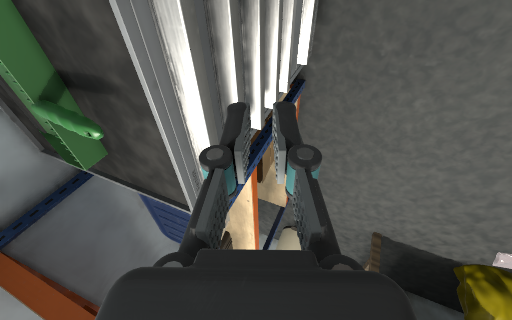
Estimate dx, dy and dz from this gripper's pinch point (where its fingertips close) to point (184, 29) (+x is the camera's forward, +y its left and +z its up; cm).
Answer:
(10.3, 7.6, 11.8)

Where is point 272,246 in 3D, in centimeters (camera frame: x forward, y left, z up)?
(216.3, -15.3, -80.4)

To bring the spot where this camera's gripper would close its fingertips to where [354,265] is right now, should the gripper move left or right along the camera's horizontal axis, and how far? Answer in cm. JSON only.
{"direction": "right", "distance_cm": 2.5}

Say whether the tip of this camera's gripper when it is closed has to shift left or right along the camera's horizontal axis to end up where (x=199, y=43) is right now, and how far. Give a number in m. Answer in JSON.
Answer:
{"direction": "left", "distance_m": 0.067}

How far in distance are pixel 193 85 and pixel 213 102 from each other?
0.105 m

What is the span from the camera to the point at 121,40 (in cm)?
23.9

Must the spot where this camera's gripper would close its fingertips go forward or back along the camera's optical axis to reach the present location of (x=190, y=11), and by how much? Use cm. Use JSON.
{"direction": "forward", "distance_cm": 10.2}

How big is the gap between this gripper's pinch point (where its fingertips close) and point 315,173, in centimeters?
4.6

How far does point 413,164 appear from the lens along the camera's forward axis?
1.127m

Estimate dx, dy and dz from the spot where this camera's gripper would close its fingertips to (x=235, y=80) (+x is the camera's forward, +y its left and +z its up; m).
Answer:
(0.232, 0.035, 0.110)

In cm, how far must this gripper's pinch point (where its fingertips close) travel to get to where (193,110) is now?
20.1

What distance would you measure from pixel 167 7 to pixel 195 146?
0.185 metres

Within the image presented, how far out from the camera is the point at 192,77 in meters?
0.274

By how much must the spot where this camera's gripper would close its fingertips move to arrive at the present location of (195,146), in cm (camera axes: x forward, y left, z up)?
(22.6, 9.7, 0.5)

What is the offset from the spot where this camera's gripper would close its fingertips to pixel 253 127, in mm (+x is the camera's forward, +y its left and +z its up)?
(410, 9, 61)

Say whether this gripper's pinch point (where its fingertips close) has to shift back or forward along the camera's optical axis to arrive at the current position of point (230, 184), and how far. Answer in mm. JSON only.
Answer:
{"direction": "back", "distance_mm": 25}

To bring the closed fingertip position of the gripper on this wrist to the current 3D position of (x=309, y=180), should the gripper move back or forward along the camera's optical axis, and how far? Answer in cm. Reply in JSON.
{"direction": "back", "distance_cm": 4.3}

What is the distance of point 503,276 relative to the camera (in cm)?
127.5

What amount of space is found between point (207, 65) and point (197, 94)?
80 mm

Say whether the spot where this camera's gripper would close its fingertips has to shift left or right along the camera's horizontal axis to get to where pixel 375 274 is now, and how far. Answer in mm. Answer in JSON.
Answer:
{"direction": "right", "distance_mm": 25}
